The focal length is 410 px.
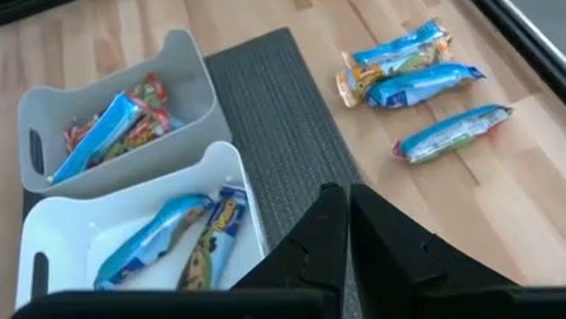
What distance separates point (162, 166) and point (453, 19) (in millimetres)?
383

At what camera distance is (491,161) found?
396 millimetres

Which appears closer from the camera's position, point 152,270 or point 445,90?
point 152,270

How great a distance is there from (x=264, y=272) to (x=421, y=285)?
2.3 centimetres

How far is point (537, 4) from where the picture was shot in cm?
150.6

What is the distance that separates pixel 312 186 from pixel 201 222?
0.378 ft

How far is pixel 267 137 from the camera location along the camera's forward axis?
0.46 metres

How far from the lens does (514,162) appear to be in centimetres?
39.0

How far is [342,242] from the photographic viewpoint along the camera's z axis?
0.07 meters

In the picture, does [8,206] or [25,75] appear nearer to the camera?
[8,206]

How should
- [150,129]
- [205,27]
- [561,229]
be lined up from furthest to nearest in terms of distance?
[205,27], [150,129], [561,229]

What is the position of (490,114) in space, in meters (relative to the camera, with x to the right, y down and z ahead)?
(0.206, -0.044, 0.393)

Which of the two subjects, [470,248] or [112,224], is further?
[112,224]

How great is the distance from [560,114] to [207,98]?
1.279 feet

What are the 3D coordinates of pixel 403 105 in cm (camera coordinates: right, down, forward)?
(13.2, -5.9, 44.1)

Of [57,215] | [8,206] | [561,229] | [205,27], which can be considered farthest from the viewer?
[205,27]

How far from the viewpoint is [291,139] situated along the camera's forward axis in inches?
17.91

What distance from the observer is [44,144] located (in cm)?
45.6

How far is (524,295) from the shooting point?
36 millimetres

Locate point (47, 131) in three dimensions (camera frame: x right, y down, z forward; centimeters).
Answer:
(-25.6, -3.2, 46.8)

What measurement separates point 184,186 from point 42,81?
0.32 m

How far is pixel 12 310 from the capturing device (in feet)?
1.40

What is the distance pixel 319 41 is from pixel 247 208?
0.24 m
